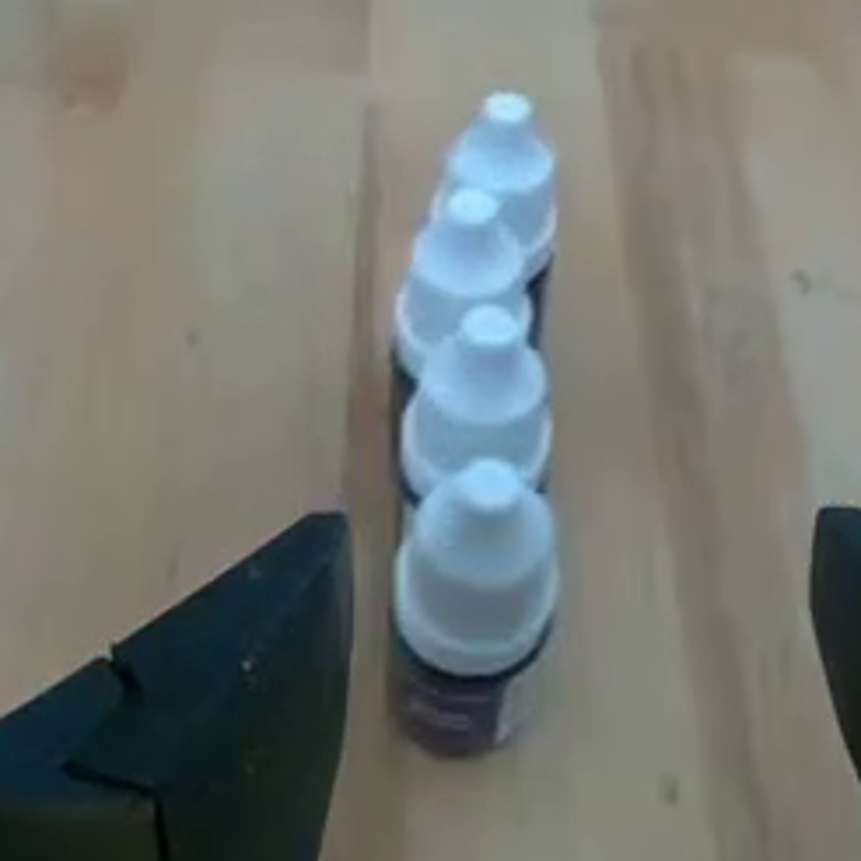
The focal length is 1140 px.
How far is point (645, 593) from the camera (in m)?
0.158
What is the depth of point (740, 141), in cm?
22.3
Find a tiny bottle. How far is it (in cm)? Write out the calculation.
Pixel: (474, 572)
Endpoints: (395, 604), (556, 610)
Apparent size = sqrt((556 - 395)**2 + (610 - 604)**2) = 161 px
Real size ~ 1.7 cm
Distance from the camera = focal length * real size / apparent size = 1140 * 1.7 / 161 = 12.0 cm
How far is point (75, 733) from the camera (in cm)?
6.4
